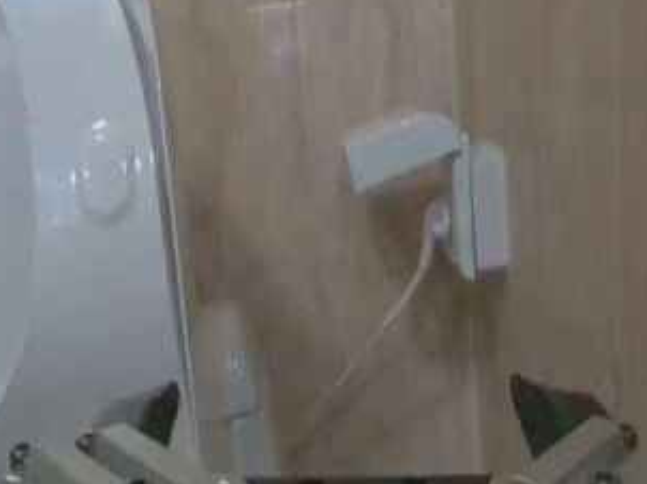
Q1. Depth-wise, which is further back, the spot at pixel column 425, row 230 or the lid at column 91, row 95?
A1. the spot at pixel column 425, row 230

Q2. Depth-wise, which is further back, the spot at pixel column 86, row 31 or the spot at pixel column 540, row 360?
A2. the spot at pixel column 540, row 360

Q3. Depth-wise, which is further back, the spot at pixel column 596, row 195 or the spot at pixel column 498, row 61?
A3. the spot at pixel column 498, row 61

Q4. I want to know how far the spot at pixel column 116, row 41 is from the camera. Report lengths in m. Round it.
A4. 0.45 meters

